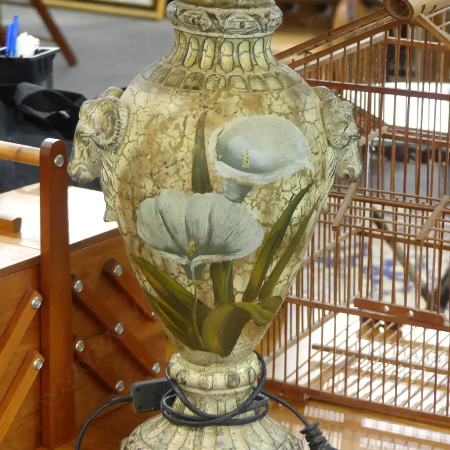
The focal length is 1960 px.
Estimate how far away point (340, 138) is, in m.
1.853
